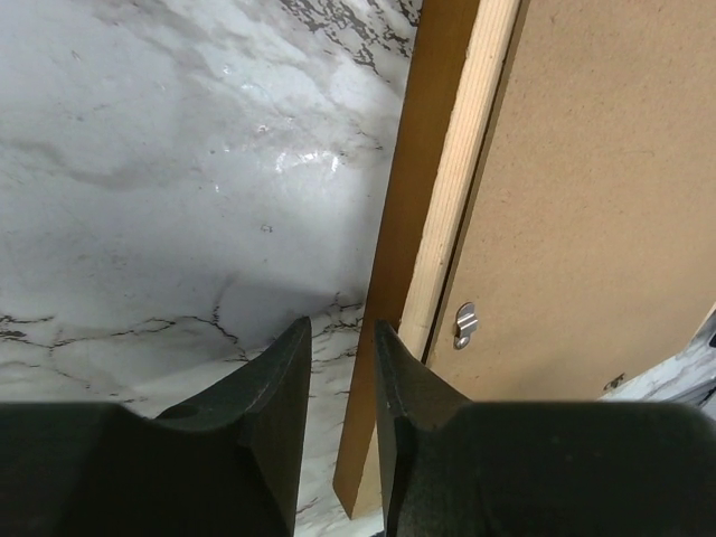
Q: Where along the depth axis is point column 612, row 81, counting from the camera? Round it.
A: 14 cm
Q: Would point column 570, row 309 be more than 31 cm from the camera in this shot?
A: nope
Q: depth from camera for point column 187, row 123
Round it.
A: 10 cm
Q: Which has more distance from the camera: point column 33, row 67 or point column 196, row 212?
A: point column 196, row 212
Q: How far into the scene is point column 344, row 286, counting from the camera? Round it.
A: 15 cm
